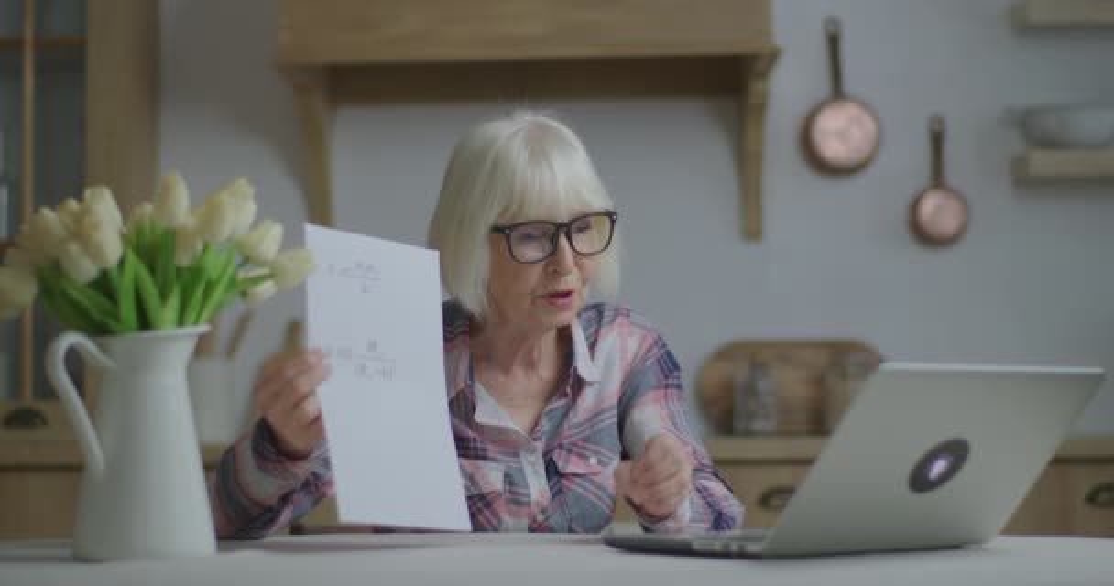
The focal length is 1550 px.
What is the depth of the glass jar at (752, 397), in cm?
327.9
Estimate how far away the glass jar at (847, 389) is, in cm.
327.3
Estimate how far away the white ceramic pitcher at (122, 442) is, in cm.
114.4
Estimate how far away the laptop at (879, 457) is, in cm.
112.5
